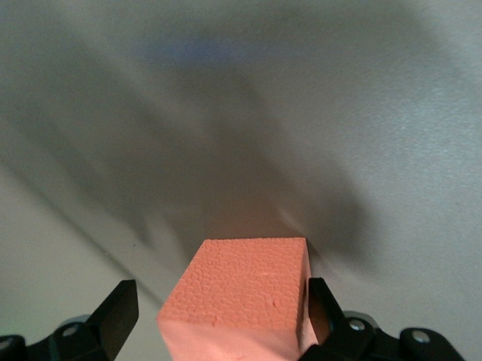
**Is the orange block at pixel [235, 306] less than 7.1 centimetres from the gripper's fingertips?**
Yes.

